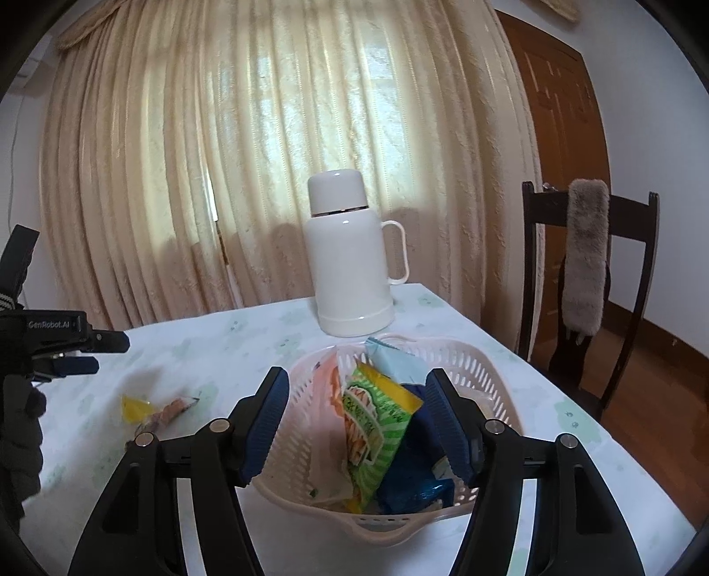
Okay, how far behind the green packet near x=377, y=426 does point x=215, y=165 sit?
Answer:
Depth difference is 628 millimetres.
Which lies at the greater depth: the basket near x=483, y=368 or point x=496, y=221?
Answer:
Point x=496, y=221 lies farther out.
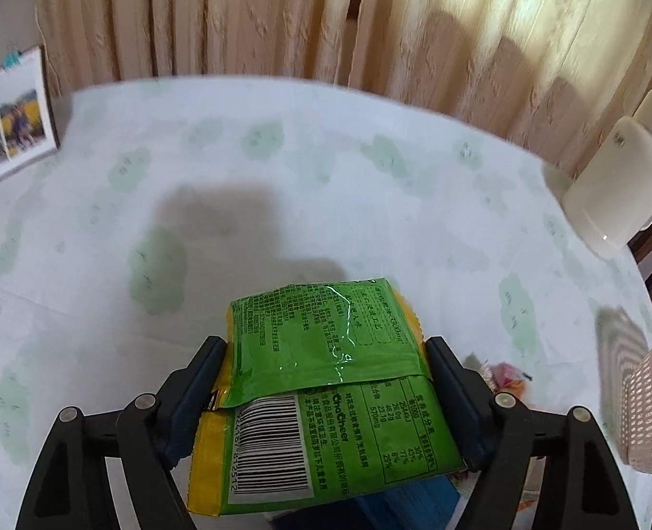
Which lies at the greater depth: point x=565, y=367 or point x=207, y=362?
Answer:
Point x=565, y=367 lies farther out.
